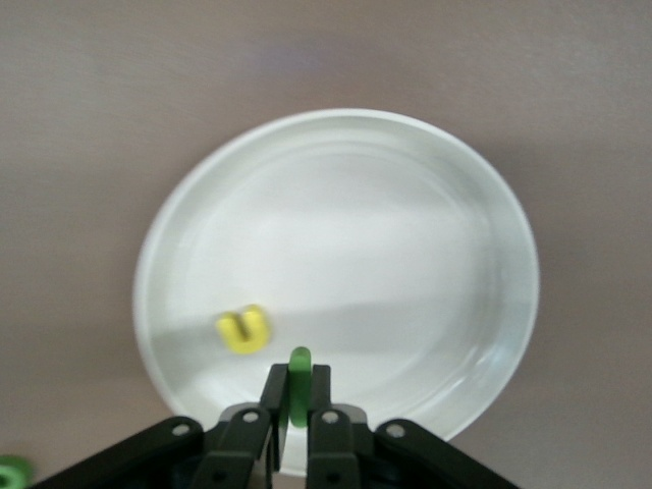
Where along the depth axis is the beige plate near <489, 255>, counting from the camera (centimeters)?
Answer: 20.5 cm.
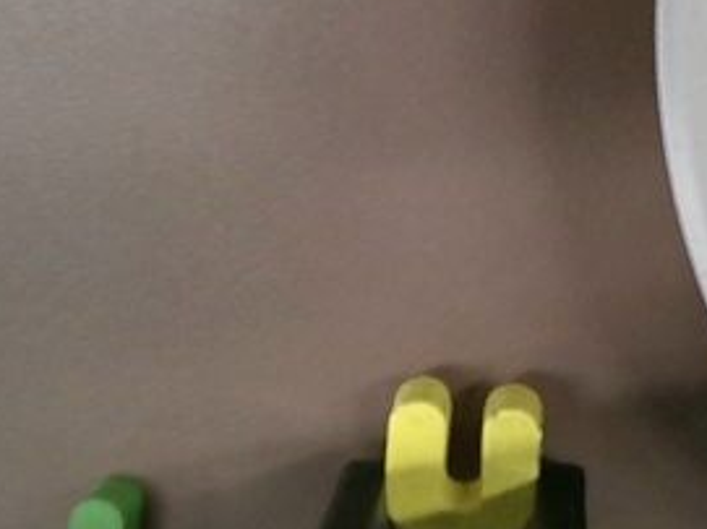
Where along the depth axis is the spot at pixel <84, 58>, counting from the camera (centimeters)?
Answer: 15.6 cm.
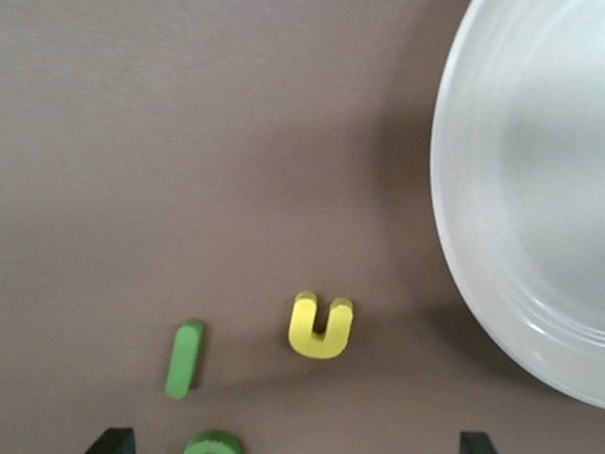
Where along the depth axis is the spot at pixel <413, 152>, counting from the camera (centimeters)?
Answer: 20.1 cm.
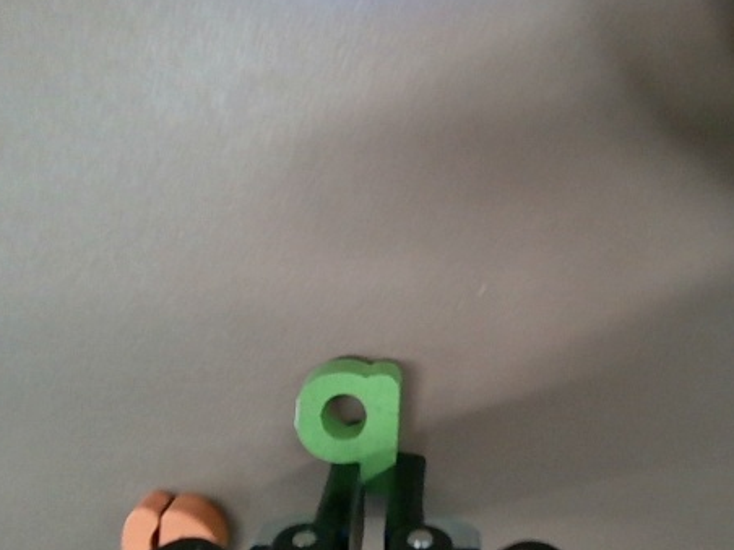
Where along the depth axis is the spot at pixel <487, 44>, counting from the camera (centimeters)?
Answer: 13.0 cm.
